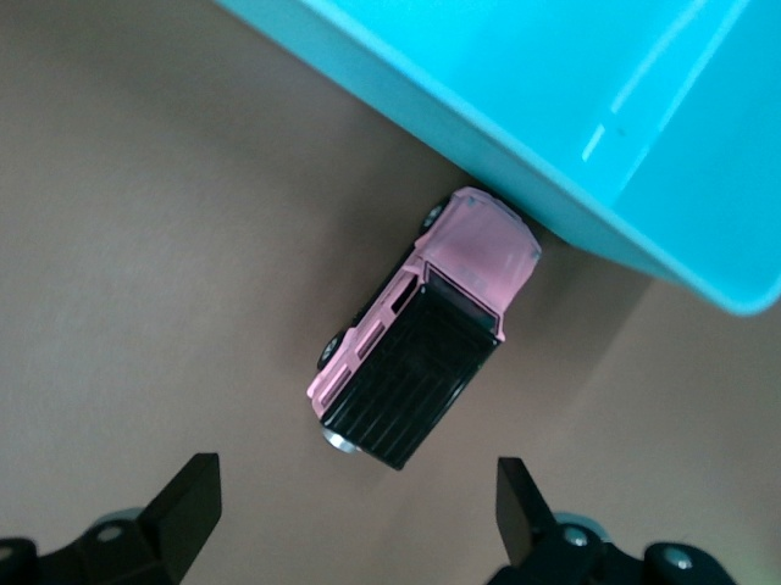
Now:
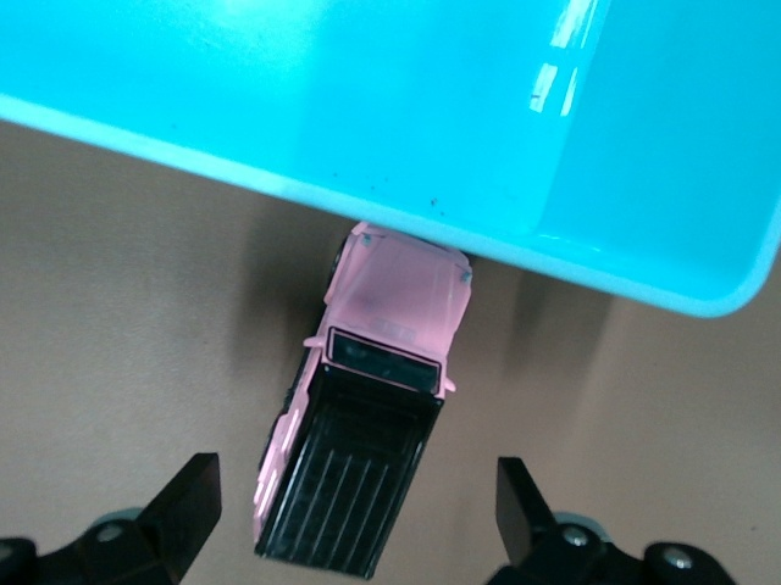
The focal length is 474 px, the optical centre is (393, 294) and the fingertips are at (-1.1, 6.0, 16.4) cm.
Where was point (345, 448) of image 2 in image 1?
[417, 355]
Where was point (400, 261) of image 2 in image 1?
[491, 226]
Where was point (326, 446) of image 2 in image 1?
[403, 349]
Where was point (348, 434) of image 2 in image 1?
[423, 344]
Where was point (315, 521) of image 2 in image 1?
[376, 407]
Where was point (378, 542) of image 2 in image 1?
[415, 443]
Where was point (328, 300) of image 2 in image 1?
[422, 243]
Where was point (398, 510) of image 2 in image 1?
[433, 424]
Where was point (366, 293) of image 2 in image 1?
[459, 243]
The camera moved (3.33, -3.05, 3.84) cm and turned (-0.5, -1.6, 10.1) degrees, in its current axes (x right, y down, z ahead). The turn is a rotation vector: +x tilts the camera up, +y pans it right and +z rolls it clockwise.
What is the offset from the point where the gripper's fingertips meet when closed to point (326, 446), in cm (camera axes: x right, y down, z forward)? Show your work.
Same point in image 1: (403, 349)
Lens distortion: small
Without the rotation = (403, 349) rotated by (0.5, 1.6, -10.1) degrees = (425, 341)
Shift in y = 341 - 446 = -105 px
Pixels from centre = 341 - 294 = 47 px
Depth = (focal length * move down - pixels from centre * move ahead) / shift = (474 * (-3.05) - 47 * 3.84) / (-105) = (-1445.7 - 180.48) / (-105) = -1626.18 / (-105) = 15.5 cm
Right of the camera = (x - centre x) * depth / focal length = (326 - 393) * 15.5 / 474 = -2.2 cm
Down from the camera = (y - centre y) * depth / focal length = (446 - 294) * 15.5 / 474 = 5.0 cm
From the fingertips = (right, down, depth) - fingertips = (-2.2, 5.0, 15.5) - (-1.1, 6.0, 16.4) = (-1.1, -1.0, -0.9) cm
Would closing now pinch that exact spot? maybe
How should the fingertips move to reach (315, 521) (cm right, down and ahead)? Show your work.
Same point in image 1: (376, 407)
Lens distortion: small
Without the rotation = (376, 407) rotated by (0.5, 1.6, -10.1) degrees = (409, 403)
Shift in y = 403 - 521 = -118 px
Pixels from centre = 403 - 294 = 109 px
Depth = (focal length * move down - pixels from centre * move ahead) / shift = (474 * (-3.05) - 109 * 3.84) / (-118) = (-1445.7 - 418.56) / (-118) = -1864.26 / (-118) = 15.8 cm
Right of the camera = (x - centre x) * depth / focal length = (315 - 393) * 15.8 / 474 = -2.6 cm
Down from the camera = (y - centre y) * depth / focal length = (521 - 294) * 15.8 / 474 = 7.6 cm
From the fingertips = (right, down, depth) - fingertips = (-2.6, 7.6, 15.8) - (-1.1, 6.0, 16.4) = (-1.5, 1.6, -0.6) cm
Would closing now pinch that exact spot? maybe
